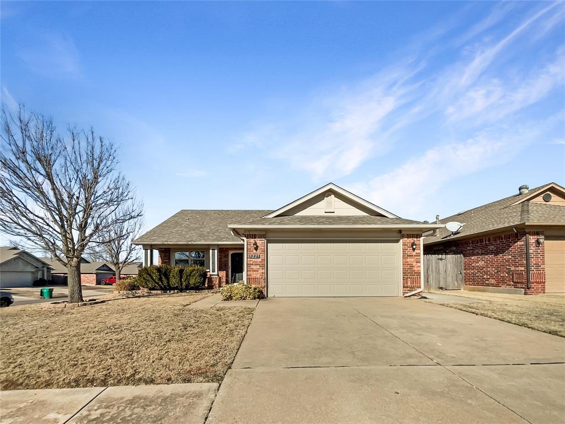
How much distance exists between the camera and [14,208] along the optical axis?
12.7 m

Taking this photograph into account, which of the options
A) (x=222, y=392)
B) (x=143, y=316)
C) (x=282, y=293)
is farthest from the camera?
(x=282, y=293)

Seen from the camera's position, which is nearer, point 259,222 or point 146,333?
point 146,333

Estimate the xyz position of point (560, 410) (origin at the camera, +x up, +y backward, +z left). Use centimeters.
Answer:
(-214, -353, -300)

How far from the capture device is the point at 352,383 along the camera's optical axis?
4215 millimetres

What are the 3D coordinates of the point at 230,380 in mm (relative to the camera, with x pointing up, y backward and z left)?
(-2225, -4332, 683)

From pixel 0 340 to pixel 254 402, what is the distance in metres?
6.57

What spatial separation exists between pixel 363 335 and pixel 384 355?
1343 millimetres

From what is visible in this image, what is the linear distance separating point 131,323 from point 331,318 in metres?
5.10

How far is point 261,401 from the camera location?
3742 mm

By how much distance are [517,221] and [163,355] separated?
51.6 ft

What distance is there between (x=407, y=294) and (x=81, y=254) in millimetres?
13684

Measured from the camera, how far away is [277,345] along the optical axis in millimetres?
5965

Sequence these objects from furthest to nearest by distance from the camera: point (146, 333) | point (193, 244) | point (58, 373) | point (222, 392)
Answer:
point (193, 244)
point (146, 333)
point (58, 373)
point (222, 392)

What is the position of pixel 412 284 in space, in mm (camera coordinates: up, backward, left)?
(-2850, -12852, -5126)

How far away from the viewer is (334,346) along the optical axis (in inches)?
231

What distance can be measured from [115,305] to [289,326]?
8386 mm

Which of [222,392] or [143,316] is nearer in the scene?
[222,392]

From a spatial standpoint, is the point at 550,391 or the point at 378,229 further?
the point at 378,229

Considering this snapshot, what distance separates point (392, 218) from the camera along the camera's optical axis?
14008 mm

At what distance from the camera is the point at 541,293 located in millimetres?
14008

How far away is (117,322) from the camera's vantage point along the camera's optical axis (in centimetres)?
864

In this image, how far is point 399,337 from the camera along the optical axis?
6.48 meters
